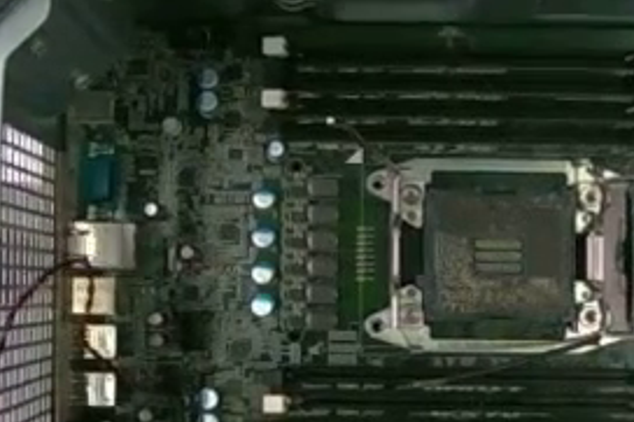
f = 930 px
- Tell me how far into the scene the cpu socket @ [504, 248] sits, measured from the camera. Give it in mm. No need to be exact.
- 361 millimetres.
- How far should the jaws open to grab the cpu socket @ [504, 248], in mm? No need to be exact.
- 88 millimetres.
